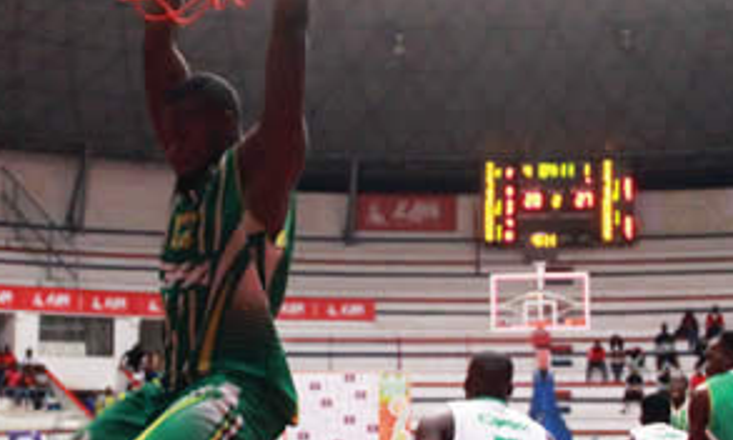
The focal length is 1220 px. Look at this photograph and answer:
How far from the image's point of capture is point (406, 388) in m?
33.9

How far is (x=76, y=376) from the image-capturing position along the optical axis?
112 ft

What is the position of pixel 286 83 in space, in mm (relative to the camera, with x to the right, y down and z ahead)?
(-210, -353, 3170)

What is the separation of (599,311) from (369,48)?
11689 millimetres

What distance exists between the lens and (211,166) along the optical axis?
11.5 ft

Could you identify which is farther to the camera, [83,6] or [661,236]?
[661,236]

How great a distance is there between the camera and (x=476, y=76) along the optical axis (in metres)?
36.7

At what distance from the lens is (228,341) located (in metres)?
3.31

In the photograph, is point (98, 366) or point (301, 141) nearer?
point (301, 141)

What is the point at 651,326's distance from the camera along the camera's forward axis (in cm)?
3944

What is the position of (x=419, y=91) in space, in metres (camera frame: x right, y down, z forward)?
(1.53, -3.86, 37.14)

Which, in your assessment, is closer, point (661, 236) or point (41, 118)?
point (41, 118)

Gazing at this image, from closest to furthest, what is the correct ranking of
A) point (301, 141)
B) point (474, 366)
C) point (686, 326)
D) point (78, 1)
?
point (301, 141), point (474, 366), point (78, 1), point (686, 326)

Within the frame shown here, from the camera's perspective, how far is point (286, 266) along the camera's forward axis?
365cm

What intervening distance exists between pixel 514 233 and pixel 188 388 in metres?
33.9

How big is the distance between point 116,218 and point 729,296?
19.6m

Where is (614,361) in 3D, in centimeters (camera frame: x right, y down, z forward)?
(727, 419, 3678)

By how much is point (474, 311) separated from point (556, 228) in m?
4.40

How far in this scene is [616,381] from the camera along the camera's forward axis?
3677 cm

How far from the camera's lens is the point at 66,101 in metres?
34.9

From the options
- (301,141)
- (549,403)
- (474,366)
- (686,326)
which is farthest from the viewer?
(686,326)

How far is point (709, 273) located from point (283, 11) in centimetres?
3861

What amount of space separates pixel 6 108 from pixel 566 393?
60.5 ft
